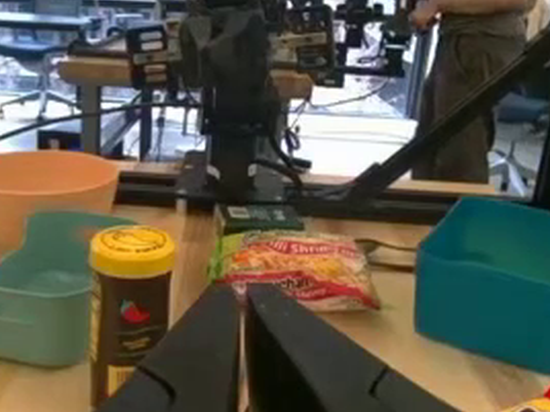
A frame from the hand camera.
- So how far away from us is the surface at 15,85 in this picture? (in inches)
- 158 inches
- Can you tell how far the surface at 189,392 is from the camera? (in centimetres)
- 7 centimetres
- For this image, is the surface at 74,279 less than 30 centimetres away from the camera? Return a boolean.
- false
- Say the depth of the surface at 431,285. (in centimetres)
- 51 centimetres
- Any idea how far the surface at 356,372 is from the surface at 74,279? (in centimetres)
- 51 centimetres
